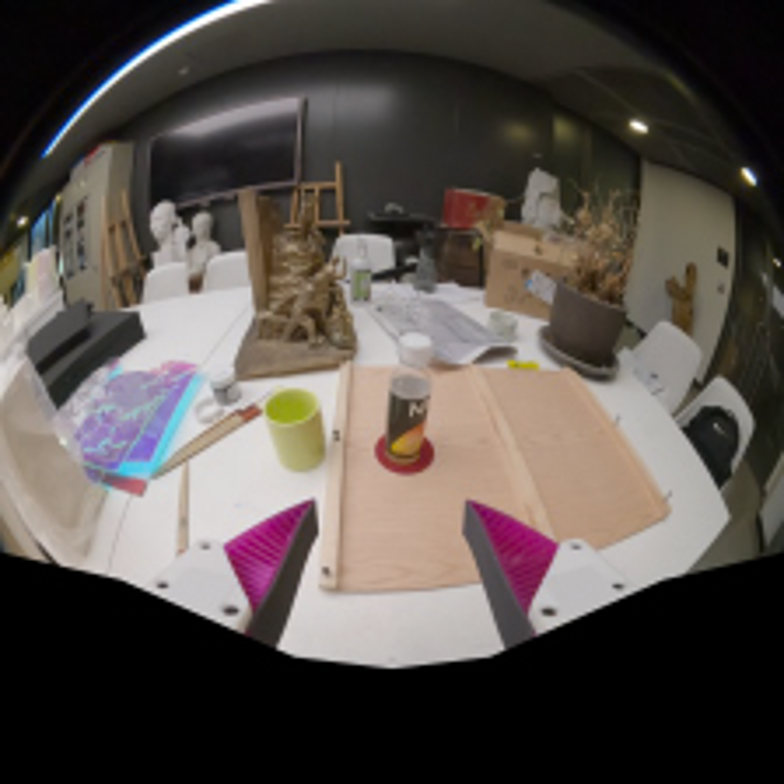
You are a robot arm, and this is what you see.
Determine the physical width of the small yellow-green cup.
0.065 m.

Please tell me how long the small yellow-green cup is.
0.116 m.

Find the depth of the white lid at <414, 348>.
0.351 m.

